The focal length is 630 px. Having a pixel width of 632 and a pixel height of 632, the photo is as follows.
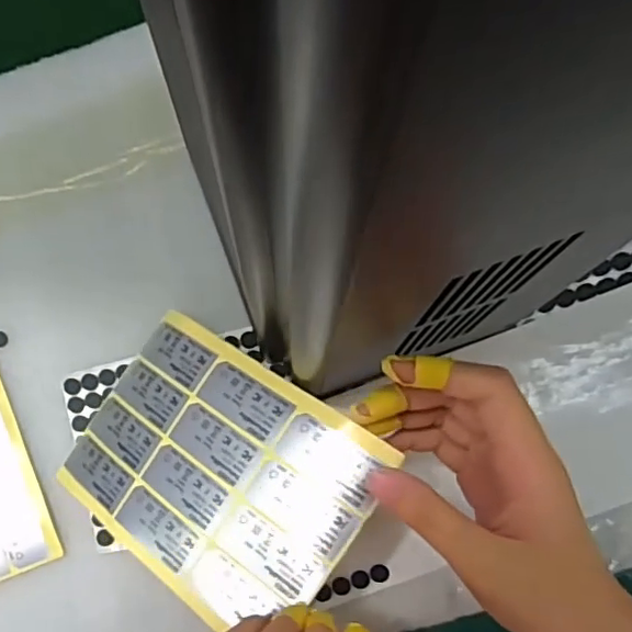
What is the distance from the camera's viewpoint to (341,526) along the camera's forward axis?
28.2cm

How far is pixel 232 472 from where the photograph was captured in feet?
0.988

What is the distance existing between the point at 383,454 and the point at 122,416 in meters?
0.148

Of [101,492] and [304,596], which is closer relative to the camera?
[304,596]

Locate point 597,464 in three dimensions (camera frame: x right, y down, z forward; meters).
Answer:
(0.146, 0.082, 0.354)

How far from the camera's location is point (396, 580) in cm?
33.7

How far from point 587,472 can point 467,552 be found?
129 mm

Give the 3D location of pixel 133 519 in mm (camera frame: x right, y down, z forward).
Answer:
(-96, 107, 309)

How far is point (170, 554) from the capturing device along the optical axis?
0.969 ft

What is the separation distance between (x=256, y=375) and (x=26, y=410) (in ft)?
0.486

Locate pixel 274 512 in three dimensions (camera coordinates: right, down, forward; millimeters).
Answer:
(-20, 94, 289)

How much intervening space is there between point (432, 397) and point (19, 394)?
0.789 ft

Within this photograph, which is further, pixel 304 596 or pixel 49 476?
pixel 49 476

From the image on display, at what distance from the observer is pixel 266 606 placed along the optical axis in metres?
0.276

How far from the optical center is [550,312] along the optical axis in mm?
381

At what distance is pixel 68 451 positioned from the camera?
1.137 feet

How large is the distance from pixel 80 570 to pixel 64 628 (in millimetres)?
36

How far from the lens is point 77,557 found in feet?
1.092

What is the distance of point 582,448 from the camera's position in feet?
1.178

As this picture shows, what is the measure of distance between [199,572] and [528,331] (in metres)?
0.224
